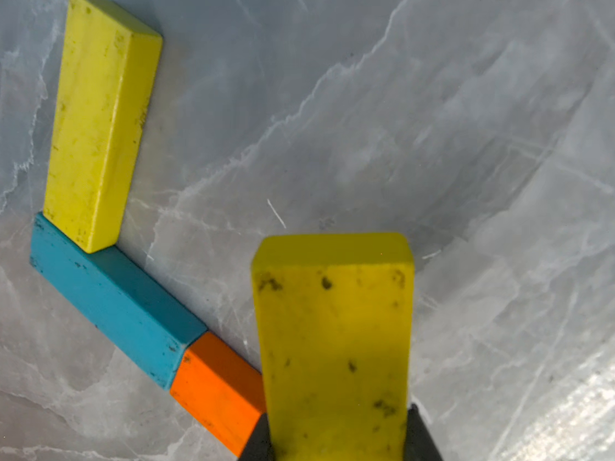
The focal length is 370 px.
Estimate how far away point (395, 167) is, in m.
0.115
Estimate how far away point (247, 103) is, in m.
0.128
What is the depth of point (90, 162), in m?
0.143
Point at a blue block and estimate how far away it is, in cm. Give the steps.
Pixel: (103, 283)
Edge pixels: (33, 225), (182, 354)
Apparent span = √((182 - 33)² + (354 - 225)²) = 197 px
Physical span ≈ 9.0 cm
Distance from the camera = focal length × physical span / apparent span = 370 × 9.0 / 197 = 16.9 cm
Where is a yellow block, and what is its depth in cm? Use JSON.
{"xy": [330, 283], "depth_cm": 6.6}
